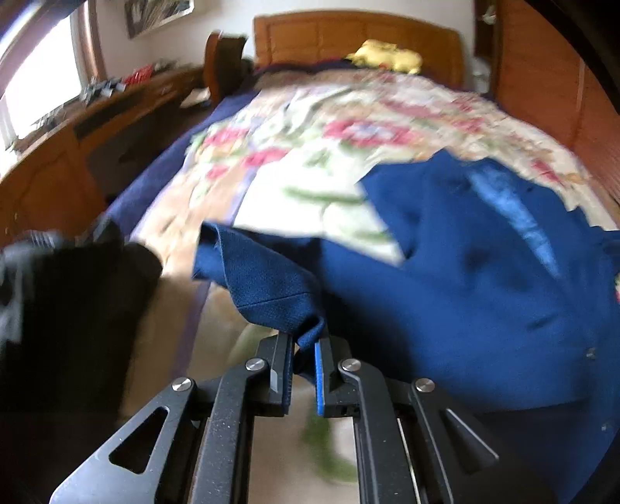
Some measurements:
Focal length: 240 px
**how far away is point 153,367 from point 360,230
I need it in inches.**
8.5 inches

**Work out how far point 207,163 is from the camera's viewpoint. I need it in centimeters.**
35.5 centimeters

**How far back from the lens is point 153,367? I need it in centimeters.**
14.2 centimeters

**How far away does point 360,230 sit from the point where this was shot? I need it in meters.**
0.221 meters

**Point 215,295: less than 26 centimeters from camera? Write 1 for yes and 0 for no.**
1

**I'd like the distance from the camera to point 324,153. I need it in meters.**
0.337 meters

